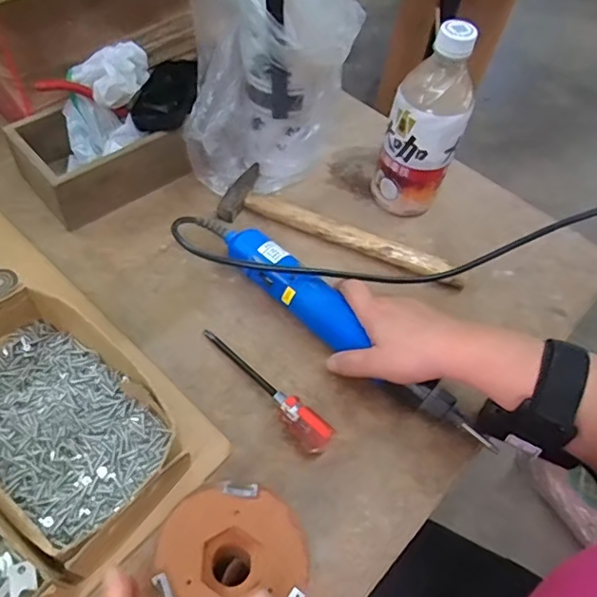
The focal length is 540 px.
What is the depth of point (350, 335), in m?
0.423
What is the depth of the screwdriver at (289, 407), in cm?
42.5
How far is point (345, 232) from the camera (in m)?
0.525
